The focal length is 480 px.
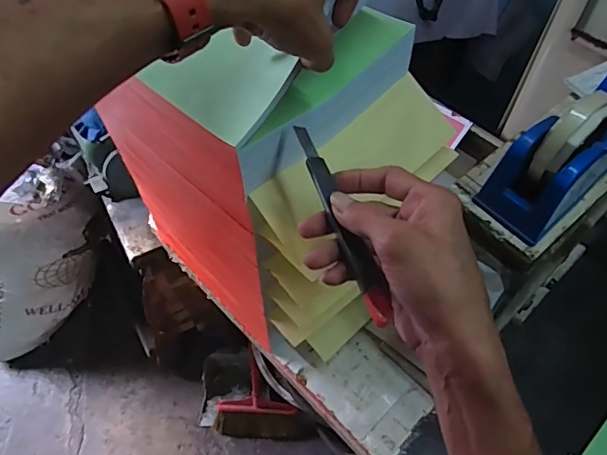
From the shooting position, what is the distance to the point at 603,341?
0.677m

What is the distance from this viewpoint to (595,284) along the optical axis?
70.7 centimetres

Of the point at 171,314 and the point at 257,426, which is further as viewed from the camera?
the point at 257,426

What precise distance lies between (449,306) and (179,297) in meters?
1.080

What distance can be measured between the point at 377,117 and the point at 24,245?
46.46 inches

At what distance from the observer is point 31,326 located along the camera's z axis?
5.009ft

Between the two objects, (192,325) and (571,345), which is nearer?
(571,345)

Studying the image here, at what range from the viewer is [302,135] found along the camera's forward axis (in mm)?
361

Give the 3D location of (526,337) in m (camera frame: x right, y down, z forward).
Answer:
(0.328, 0.161, 0.681)

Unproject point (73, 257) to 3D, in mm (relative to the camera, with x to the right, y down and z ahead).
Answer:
(-671, 90, 1421)

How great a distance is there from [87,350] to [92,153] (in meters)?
0.947

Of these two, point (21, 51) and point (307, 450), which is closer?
point (21, 51)

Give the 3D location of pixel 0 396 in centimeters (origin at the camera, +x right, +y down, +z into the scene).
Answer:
(-98.7, 55.5, 157.3)

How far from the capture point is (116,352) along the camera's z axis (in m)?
1.649

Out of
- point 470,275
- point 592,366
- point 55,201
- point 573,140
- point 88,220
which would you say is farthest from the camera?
point 88,220

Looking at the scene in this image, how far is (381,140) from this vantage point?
449mm

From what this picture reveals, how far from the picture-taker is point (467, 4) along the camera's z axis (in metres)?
1.011

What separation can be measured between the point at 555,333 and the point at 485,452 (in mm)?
481

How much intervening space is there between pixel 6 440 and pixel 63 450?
19.0 cm

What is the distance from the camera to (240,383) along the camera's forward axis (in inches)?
61.25

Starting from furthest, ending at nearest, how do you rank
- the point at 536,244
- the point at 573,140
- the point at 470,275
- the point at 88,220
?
the point at 88,220 > the point at 536,244 > the point at 573,140 > the point at 470,275

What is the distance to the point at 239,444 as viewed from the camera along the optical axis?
56.29 inches

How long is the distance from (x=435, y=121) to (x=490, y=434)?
0.294 m
